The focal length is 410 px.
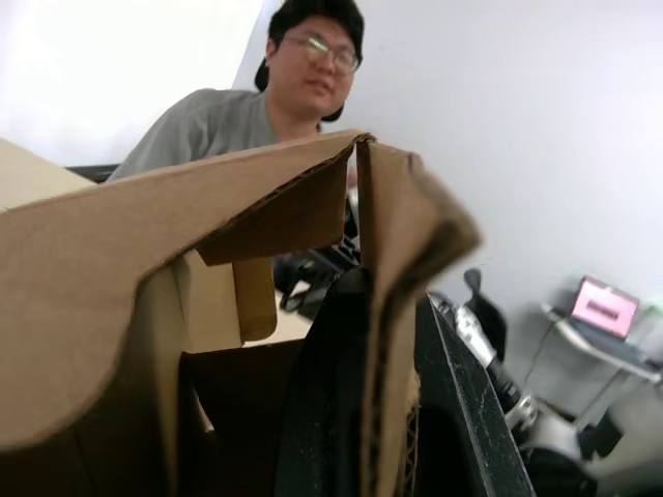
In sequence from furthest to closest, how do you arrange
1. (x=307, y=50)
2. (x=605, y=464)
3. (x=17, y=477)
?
(x=307, y=50) > (x=605, y=464) > (x=17, y=477)

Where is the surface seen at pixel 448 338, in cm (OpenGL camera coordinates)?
(2.0, -1.6, -7.1)

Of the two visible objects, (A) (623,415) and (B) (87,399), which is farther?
(A) (623,415)

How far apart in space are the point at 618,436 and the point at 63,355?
0.409 m

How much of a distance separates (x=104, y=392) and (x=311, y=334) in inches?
1.35

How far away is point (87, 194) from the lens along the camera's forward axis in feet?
0.220

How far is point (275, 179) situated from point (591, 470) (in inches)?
15.86

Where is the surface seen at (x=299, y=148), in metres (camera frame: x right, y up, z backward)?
(-0.005, 0.016, -0.065)

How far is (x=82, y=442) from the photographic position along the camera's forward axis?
2.59 inches

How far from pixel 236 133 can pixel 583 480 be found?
81.5cm

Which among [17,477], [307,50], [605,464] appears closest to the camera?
[17,477]

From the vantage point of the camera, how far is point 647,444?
306 millimetres

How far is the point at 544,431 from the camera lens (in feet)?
1.170

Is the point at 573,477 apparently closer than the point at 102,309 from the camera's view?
No

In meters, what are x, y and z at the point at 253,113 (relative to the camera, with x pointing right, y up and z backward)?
(-0.170, 0.289, -0.880)

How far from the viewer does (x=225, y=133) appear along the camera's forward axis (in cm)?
87.8

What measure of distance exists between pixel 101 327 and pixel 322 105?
87.6 cm

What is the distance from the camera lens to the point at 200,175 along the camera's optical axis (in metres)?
0.061

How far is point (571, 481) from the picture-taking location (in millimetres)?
329

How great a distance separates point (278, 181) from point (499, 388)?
0.360 metres

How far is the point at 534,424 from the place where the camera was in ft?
1.189

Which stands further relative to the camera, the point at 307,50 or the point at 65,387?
the point at 307,50

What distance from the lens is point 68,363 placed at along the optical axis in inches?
2.33
